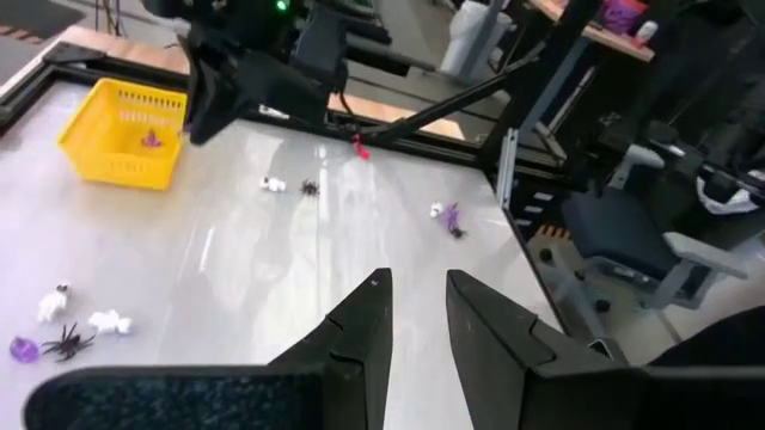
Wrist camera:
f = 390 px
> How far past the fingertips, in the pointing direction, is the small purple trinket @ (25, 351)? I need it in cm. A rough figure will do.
16 cm more.
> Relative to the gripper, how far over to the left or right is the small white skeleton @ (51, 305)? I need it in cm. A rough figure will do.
30 cm to the left.
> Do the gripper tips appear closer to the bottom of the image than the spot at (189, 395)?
No.
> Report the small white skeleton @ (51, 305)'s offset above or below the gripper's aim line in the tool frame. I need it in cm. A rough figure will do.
Move 13 cm down.
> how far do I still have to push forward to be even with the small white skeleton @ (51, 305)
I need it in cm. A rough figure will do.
I'd say 19 cm.
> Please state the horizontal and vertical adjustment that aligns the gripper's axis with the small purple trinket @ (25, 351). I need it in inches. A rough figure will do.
The gripper should go 12 in to the left and 6 in down.
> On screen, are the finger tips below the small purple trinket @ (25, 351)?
No.
